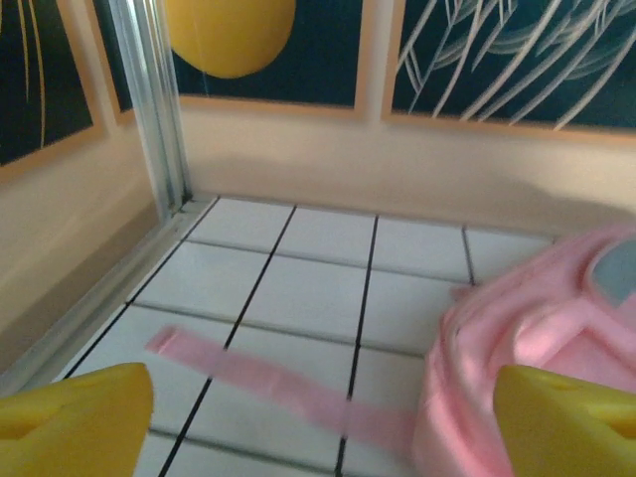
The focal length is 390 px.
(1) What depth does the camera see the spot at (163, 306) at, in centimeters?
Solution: Around 33.8 centimeters
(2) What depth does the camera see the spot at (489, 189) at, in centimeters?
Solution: Around 45.8 centimeters
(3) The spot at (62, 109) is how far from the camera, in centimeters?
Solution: Around 35.7 centimeters
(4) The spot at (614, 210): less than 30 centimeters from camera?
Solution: Nope
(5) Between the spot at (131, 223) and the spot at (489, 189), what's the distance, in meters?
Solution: Around 0.427 meters
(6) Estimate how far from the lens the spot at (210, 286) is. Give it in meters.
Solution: Around 0.362 meters
